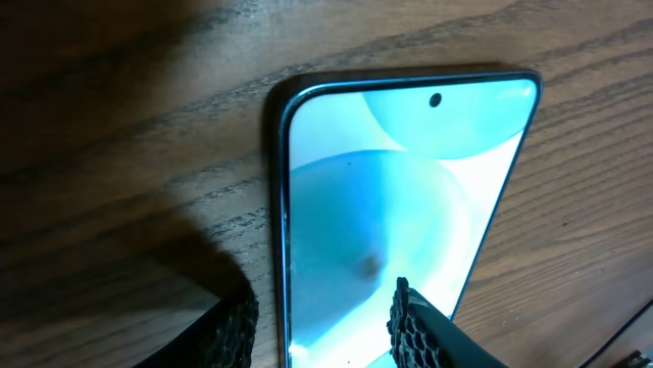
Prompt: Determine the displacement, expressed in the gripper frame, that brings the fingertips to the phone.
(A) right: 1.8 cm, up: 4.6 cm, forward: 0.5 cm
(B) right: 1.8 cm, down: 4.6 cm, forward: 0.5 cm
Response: A

